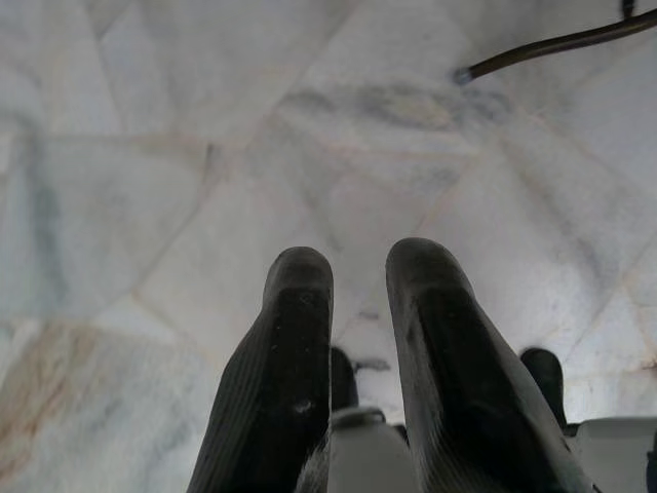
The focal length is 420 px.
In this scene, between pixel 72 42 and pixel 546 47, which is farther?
pixel 72 42

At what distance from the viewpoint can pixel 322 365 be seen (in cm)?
6.5

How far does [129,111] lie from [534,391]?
0.802m

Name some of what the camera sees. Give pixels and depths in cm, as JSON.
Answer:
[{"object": "marble floor", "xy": [154, 154], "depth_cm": 69.7}]

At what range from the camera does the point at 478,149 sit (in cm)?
67.9

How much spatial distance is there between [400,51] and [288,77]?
196 mm

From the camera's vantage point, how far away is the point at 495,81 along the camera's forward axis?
2.263ft

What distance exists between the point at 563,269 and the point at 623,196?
16.0 centimetres

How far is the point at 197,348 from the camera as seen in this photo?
2.166ft

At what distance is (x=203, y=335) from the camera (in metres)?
0.662

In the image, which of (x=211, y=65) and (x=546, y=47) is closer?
(x=546, y=47)

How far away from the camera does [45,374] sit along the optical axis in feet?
2.172

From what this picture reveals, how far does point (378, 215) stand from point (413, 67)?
262 millimetres

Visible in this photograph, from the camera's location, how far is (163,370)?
65.8cm

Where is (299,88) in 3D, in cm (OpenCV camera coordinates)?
(-6.1, -27.5, 70.0)

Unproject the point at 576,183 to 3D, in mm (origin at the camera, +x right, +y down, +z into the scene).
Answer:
(396, -110, 674)

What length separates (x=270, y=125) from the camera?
69.4 cm
